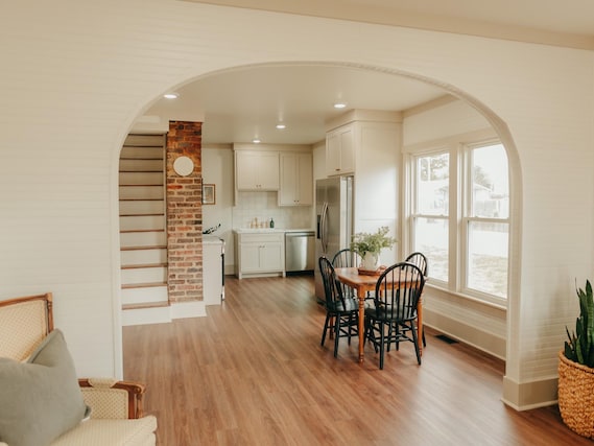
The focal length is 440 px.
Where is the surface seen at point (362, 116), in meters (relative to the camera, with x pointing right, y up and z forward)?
(0.82, 1.32, 5.51)

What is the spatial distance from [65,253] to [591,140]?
355 cm

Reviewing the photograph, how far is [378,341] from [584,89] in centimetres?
270

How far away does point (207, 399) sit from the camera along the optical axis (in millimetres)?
3322

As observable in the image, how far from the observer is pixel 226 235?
886cm

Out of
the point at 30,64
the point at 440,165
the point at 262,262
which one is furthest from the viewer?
the point at 262,262

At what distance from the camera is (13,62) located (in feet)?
7.06

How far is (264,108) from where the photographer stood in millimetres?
5429

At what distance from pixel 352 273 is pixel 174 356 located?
1922 millimetres

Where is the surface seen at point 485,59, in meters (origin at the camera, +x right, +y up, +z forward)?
(1.27, 1.10, 2.98)

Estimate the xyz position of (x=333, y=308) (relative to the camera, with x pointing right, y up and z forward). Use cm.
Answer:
(36, -83, 431)

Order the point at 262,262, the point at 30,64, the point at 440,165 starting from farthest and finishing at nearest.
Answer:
the point at 262,262 > the point at 440,165 > the point at 30,64

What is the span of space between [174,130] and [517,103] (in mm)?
3967

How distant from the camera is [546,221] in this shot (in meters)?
3.15

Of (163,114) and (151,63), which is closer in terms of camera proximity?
(151,63)

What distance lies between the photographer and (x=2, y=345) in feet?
6.34

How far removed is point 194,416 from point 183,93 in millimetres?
3138

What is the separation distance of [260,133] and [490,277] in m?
4.45

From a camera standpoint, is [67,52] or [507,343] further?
[507,343]

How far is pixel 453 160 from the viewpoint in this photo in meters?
4.72

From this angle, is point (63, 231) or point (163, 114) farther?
point (163, 114)

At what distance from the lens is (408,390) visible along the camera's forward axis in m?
3.47

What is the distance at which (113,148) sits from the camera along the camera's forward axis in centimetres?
228
